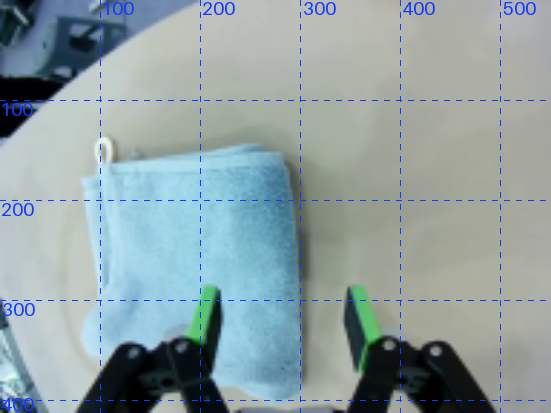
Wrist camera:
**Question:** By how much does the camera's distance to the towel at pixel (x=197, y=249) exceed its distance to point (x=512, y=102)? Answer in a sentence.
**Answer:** The towel at pixel (x=197, y=249) is farther from the camera than point (x=512, y=102) by 7.0 centimetres.

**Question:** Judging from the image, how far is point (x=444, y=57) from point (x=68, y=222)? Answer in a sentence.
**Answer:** Point (x=68, y=222) lies at a distance from point (x=444, y=57) of about 36.6 centimetres.

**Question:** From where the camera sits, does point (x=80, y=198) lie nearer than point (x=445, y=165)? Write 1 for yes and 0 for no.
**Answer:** 0

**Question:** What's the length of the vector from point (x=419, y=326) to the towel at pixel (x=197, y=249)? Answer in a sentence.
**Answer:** The segment joining point (x=419, y=326) and the towel at pixel (x=197, y=249) has a length of 14.7 centimetres.

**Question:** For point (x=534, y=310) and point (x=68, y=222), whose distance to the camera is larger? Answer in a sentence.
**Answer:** Measured from the camera, the farther of point (x=534, y=310) and point (x=68, y=222) is point (x=68, y=222).

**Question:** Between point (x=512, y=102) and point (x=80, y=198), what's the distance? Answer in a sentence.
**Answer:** In the real scene, point (x=512, y=102) and point (x=80, y=198) are separated by 35.9 centimetres, point to point.

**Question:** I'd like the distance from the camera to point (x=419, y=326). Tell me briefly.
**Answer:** The distance between the lens and point (x=419, y=326) is 16.5 centimetres.

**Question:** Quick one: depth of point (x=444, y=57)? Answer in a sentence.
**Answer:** The distance between the camera and point (x=444, y=57) comes out to 13.8 centimetres.

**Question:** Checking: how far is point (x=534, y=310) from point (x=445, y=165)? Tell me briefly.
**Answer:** The distance separating point (x=534, y=310) and point (x=445, y=165) is roughly 10.7 centimetres.

